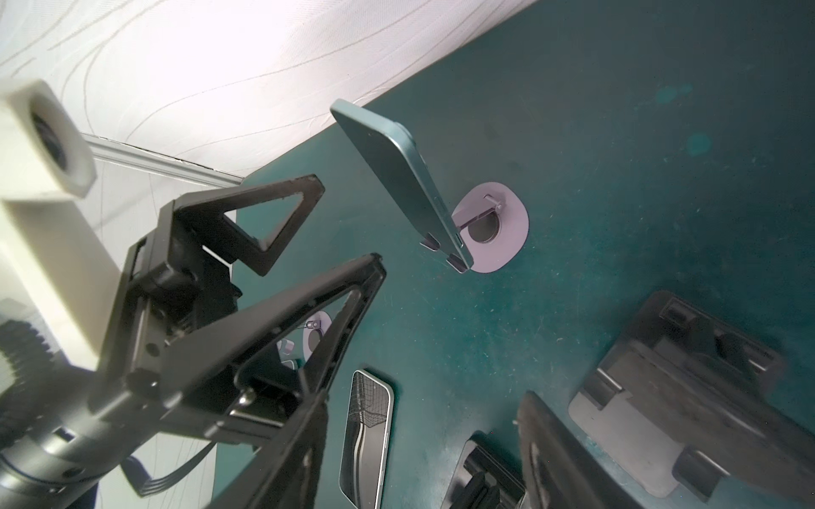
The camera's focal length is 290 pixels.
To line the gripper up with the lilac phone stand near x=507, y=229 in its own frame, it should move 3.4 inches to the right and 1.0 inches down.
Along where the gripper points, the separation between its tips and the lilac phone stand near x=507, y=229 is 7.7 inches.
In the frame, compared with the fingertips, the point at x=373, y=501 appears lower.
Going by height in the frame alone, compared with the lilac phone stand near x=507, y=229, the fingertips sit lower.
